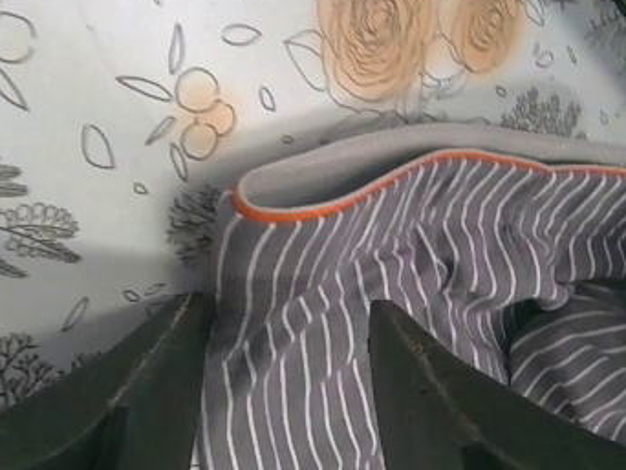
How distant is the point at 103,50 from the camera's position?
0.398 feet

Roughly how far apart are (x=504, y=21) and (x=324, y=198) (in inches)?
3.11

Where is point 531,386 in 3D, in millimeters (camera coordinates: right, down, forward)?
(66, 46, 220)

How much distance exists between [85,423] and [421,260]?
123 millimetres

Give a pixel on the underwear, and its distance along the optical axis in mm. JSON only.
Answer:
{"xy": [453, 240], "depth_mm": 190}

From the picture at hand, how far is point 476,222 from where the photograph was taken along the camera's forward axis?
0.191 meters

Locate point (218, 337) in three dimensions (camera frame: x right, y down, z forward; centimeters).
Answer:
(-2.1, 2.2, 15.8)

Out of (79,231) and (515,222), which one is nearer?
(79,231)

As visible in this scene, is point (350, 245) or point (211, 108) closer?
point (211, 108)

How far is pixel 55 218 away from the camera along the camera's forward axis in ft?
0.409

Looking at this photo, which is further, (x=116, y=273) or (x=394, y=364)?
(x=116, y=273)

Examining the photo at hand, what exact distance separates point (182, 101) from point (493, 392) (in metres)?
0.078

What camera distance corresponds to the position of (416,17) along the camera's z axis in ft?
0.562

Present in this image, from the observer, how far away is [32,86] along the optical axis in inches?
4.53

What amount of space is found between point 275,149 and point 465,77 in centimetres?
6.5

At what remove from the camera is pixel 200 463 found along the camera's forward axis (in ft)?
0.350

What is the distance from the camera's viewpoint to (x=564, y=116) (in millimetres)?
232

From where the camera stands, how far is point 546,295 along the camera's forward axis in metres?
0.213
